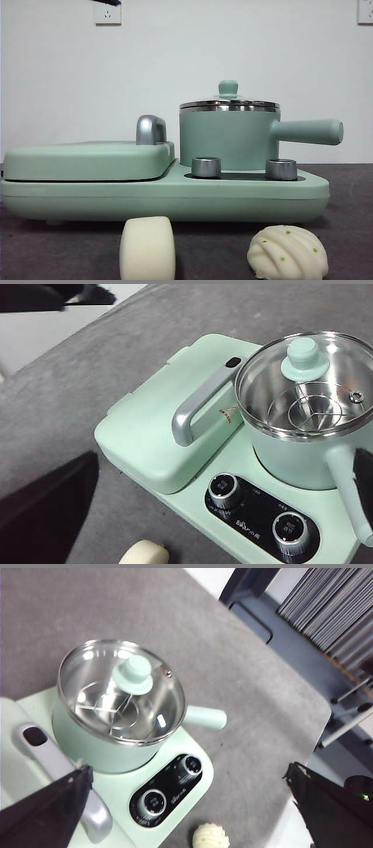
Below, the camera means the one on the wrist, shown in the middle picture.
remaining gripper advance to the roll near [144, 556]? Roughly 0.192 m
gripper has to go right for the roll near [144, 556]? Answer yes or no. No
